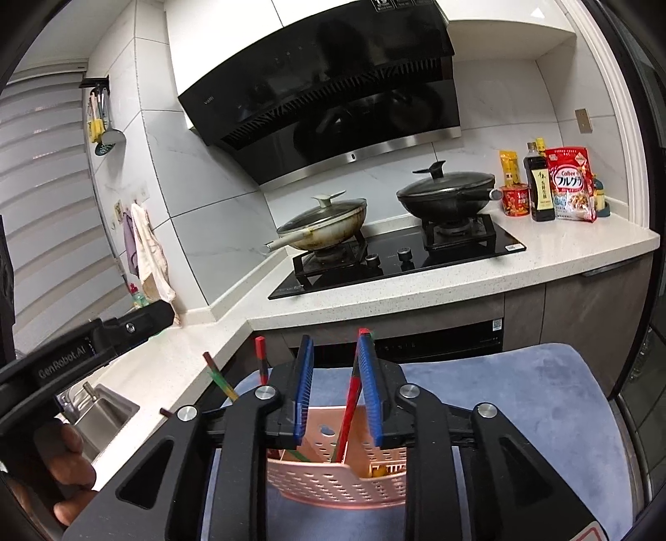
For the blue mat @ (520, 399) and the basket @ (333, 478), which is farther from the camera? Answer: blue mat
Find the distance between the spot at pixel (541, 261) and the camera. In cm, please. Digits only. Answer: 45.3
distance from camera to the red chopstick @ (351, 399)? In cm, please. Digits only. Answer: 19.5
